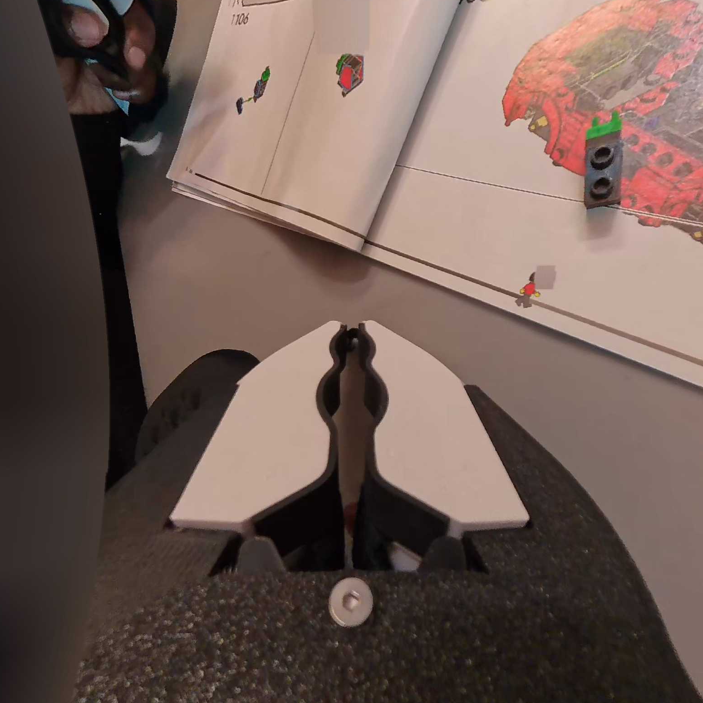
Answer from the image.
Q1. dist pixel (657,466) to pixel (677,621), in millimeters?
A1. 36 mm

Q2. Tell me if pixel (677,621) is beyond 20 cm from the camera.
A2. no

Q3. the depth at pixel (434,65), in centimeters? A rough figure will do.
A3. 14 cm

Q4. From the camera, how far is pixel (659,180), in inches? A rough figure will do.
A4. 4 in

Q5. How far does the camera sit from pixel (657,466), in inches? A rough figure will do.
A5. 4 in

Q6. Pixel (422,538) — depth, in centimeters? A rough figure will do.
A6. 7 cm

